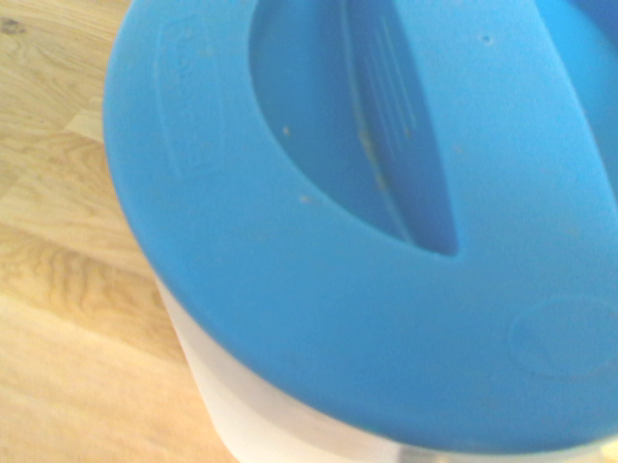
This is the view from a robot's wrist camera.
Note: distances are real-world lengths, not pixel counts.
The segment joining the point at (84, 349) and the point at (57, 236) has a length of 9.9 centimeters.
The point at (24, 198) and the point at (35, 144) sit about 6.0 centimeters from each other.
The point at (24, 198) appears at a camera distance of 46.6 centimeters.
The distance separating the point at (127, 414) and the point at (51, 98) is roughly 31.0 centimeters.
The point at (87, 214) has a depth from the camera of 46.4 centimeters.
